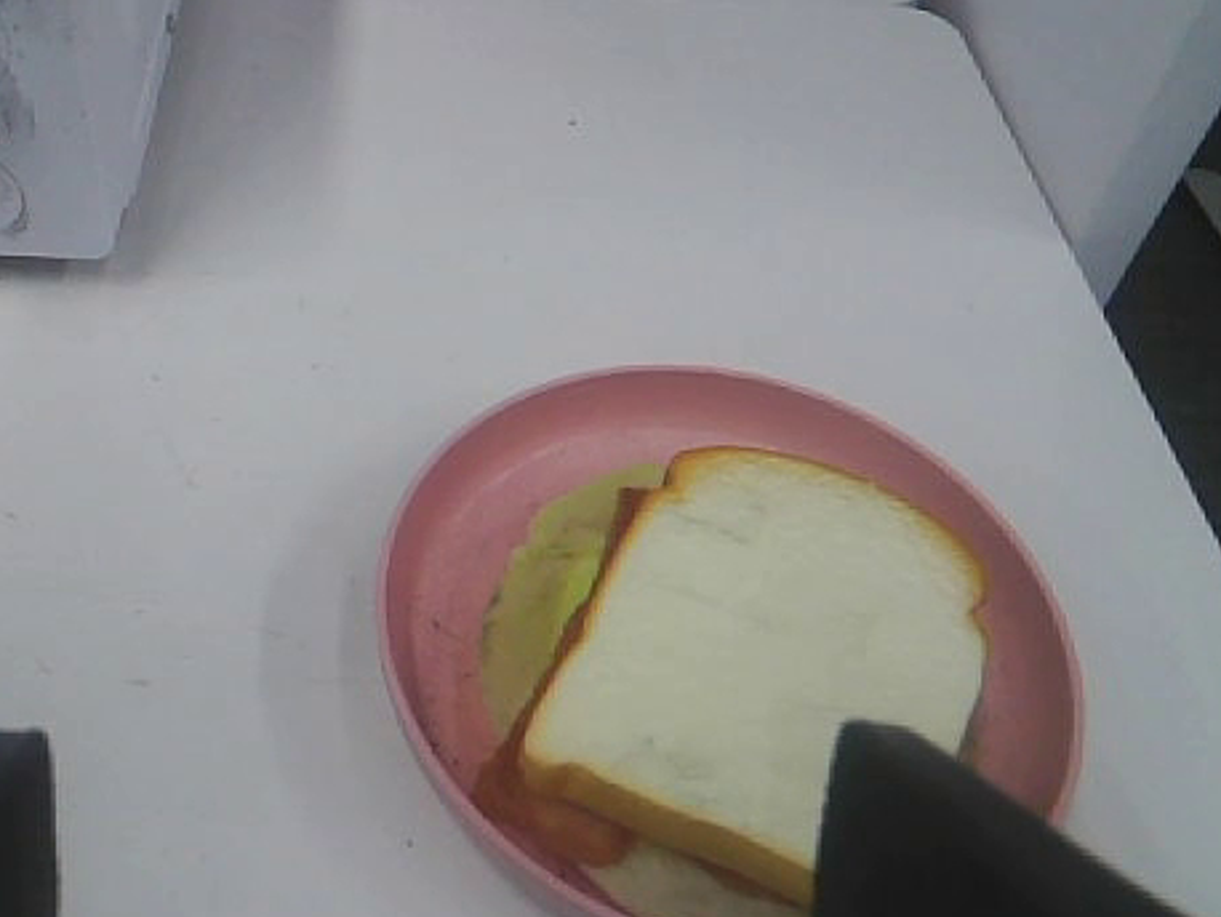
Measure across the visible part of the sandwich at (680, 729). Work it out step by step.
Physical size ≈ 14.6 cm
Opposite edges: (582, 873), (854, 478)
Apparent size = √((854 − 582)² + (873 − 478)²) = 480 px
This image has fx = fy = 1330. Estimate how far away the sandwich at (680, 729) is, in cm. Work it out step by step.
Depth = focal length × physical size ÷ apparent size = 1330 × 14.6 ÷ 480 = 40.5 cm
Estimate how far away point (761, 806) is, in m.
0.343
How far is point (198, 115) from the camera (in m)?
0.603
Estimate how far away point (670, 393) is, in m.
0.465
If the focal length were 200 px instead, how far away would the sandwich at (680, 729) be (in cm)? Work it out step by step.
Depth = focal length × physical size ÷ apparent size = 200 × 14.6 ÷ 480 = 6.1 cm
